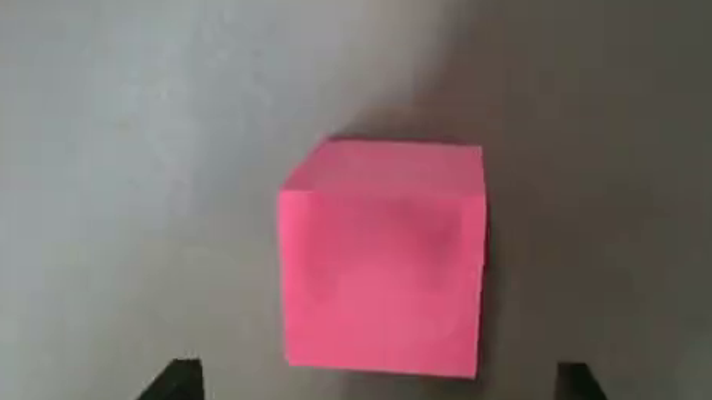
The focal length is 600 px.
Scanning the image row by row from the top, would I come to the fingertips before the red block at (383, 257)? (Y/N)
N

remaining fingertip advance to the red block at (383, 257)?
Roughly 0.019 meters

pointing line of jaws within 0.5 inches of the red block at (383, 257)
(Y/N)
N

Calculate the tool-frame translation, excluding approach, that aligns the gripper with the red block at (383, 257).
Left: 0.001 meters; up: 0.025 meters

